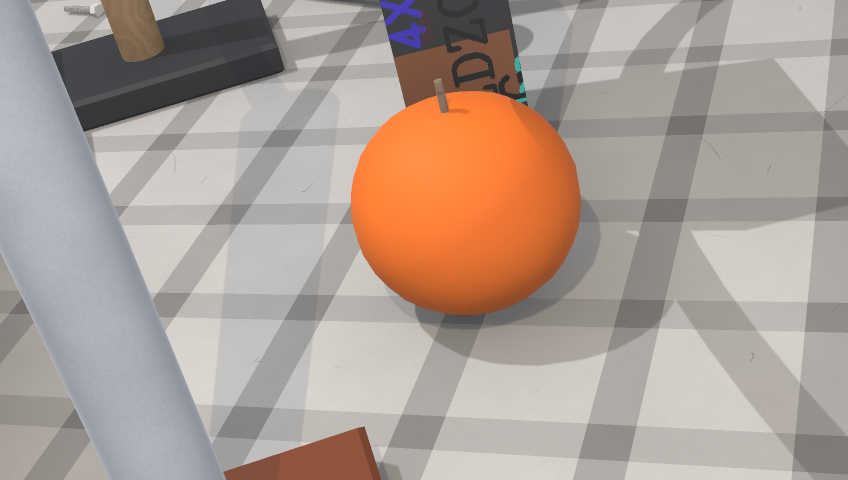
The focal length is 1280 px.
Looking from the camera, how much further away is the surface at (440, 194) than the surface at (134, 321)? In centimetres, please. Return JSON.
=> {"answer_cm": 10.5}
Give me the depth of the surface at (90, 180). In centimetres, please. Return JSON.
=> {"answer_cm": 24.3}
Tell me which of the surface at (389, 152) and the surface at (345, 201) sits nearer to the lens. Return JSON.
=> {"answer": "surface at (389, 152)"}
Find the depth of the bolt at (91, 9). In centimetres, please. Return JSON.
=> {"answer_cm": 68.3}
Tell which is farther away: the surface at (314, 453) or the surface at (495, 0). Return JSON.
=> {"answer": "surface at (495, 0)"}
